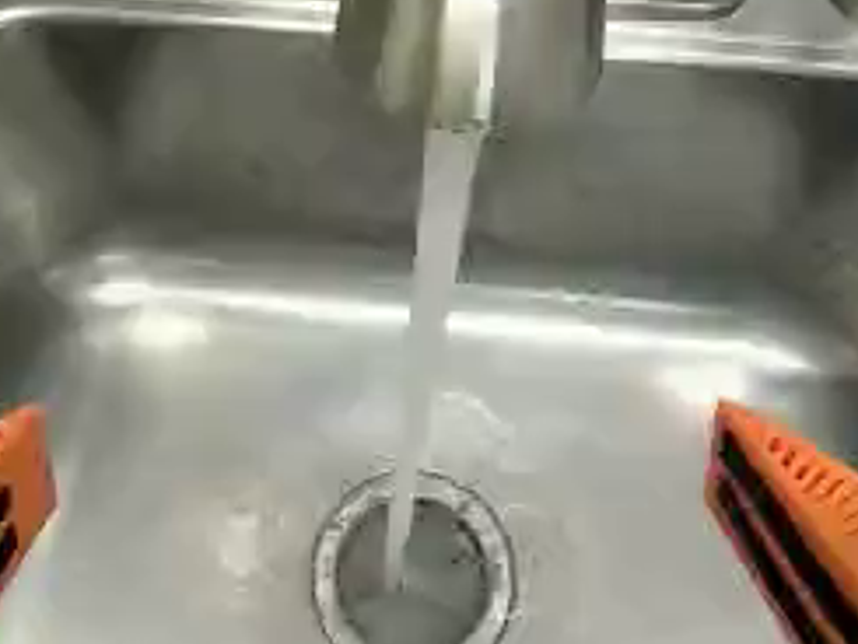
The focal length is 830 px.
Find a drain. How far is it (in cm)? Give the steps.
Location: (421, 635)
Opposite edges: (313, 581), (513, 581)
Apparent size = 513 − 313 = 200 px
Real size ≈ 11.1 cm
Depth = focal length × real size ÷ apparent size = 830 × 11.1 ÷ 200 = 46.1 cm
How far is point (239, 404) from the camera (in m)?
0.503
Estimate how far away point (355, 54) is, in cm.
15.7
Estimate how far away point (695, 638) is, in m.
0.444
